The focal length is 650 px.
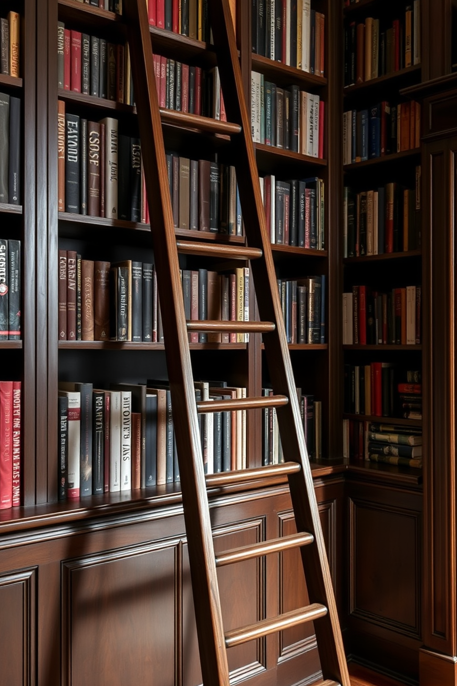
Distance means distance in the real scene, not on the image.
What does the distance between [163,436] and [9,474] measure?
1.70 ft

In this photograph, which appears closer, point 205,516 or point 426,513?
point 205,516

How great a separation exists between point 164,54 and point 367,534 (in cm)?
203

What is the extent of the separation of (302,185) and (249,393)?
0.90m

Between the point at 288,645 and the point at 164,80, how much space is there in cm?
211

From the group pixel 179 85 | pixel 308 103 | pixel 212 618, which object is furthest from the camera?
pixel 308 103

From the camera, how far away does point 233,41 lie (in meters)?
2.18

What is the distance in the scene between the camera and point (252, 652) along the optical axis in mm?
2343

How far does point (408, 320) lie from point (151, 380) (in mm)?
1049

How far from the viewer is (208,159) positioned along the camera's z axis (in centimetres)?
253

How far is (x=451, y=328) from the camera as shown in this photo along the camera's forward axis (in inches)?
94.8

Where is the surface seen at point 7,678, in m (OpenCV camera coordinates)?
(-0.59, 0.90, 1.73)

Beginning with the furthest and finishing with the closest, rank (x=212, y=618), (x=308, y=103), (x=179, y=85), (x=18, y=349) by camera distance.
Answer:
(x=308, y=103), (x=179, y=85), (x=18, y=349), (x=212, y=618)

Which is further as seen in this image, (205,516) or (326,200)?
(326,200)

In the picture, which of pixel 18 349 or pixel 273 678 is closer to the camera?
pixel 18 349

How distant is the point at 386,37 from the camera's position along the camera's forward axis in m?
2.69

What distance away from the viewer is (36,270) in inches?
73.8

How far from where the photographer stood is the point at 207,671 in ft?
5.22

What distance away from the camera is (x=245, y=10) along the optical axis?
243 centimetres

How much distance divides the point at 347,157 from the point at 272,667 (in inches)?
81.6

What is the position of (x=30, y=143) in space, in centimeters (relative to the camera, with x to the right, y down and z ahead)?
(-57, -57, 187)

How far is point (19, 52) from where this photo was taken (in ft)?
6.17

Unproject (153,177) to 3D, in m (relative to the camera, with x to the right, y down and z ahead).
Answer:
(-0.22, -0.48, 1.91)
